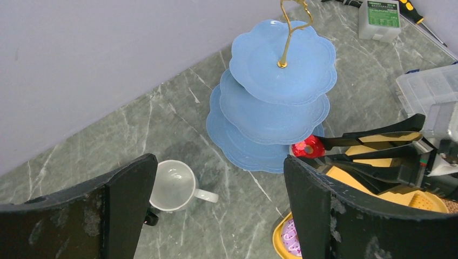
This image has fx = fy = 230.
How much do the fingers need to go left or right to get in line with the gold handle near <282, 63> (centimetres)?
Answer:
8.4cm right, approximately.
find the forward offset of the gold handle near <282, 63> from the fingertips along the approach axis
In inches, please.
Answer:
8.5in along the approach axis.
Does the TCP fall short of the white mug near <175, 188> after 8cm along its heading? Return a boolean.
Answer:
true
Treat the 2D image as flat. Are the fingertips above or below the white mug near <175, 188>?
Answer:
The fingertips appear above the white mug near <175, 188> in the 2D image.
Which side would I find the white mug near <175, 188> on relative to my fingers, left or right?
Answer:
Going by the photo, left.
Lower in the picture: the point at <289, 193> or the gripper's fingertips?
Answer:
The point at <289, 193> is lower in the picture.
